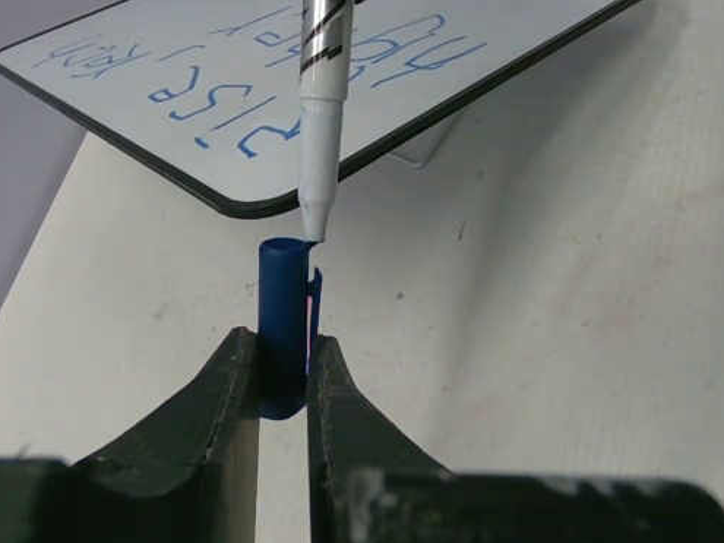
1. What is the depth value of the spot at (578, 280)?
0.36 m
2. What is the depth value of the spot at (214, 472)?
0.08 m
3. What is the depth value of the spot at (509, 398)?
0.35 m
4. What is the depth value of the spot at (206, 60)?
0.39 m
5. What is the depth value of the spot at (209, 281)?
0.51 m
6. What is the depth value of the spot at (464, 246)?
0.40 m
